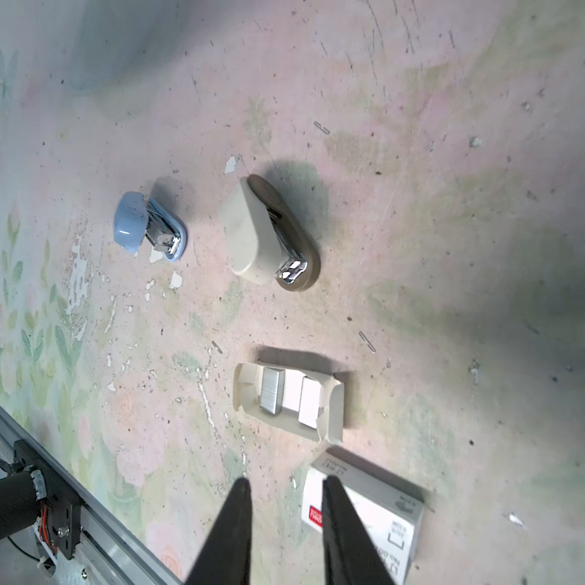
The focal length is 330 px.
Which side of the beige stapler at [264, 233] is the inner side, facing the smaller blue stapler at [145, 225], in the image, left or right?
left
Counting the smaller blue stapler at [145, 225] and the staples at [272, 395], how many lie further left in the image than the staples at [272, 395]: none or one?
one
